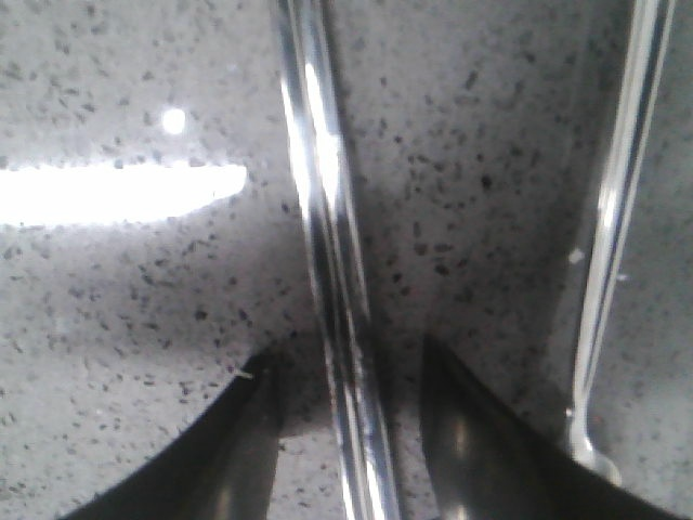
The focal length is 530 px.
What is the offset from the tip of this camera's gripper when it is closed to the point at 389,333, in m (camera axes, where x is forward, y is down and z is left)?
(0.004, -0.013, -0.007)

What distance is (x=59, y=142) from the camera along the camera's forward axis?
102mm

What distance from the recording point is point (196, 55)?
98 mm

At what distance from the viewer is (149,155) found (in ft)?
0.34

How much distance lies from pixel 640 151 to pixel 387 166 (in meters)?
0.05

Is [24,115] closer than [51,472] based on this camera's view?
Yes

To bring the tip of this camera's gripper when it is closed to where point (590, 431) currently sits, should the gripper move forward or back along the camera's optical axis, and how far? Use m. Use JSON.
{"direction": "forward", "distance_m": 0.018}

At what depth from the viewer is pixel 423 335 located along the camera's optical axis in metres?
0.12

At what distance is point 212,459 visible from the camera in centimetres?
7.5

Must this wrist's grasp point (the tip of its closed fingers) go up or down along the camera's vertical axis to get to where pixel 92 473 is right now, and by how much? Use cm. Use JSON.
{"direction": "down", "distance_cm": 2.2}

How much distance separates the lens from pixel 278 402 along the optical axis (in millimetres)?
118

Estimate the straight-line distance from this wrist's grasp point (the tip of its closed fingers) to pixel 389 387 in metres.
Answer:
0.01

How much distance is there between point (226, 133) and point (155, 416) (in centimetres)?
6.8

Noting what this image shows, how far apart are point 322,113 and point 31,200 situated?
5.9 centimetres

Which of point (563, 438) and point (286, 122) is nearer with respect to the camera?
point (286, 122)

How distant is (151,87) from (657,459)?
0.15 meters

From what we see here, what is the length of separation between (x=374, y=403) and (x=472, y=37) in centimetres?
8.2

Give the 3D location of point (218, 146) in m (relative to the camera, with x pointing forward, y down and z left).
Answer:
(0.104, -0.019, 0.024)

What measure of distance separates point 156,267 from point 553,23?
0.09m

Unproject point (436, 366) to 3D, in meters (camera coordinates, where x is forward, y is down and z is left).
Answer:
(0.104, 0.023, -0.018)

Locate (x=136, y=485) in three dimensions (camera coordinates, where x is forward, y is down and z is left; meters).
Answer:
(0.069, 0.031, 0.027)

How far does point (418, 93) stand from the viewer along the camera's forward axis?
0.337 feet

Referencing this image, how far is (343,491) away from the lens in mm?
136

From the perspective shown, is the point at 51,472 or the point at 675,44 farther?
the point at 51,472

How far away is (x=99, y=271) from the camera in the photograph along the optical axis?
111 mm
